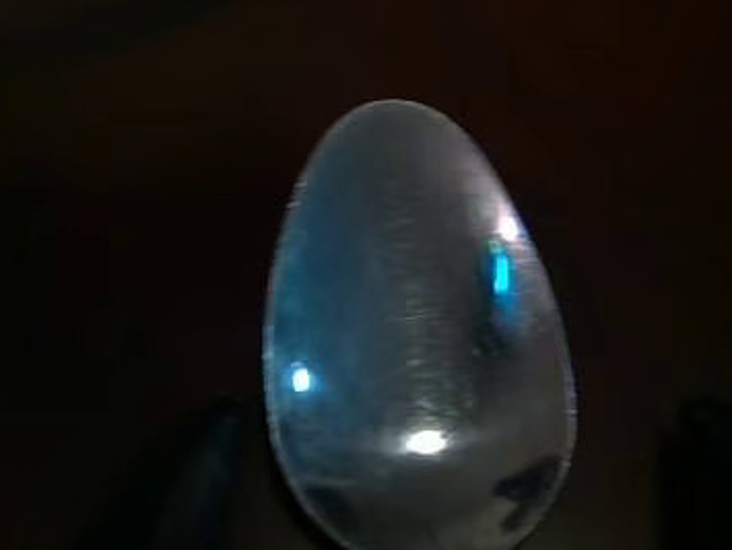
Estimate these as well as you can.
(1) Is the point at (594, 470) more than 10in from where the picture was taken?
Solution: No.
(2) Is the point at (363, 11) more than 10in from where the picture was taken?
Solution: No.
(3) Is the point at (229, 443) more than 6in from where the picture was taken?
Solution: No.
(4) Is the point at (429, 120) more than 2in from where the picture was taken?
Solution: Yes.
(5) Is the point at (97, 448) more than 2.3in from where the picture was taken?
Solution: Yes.
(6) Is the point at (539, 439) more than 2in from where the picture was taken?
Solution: Yes.
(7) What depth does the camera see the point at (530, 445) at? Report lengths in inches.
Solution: 4.0in.
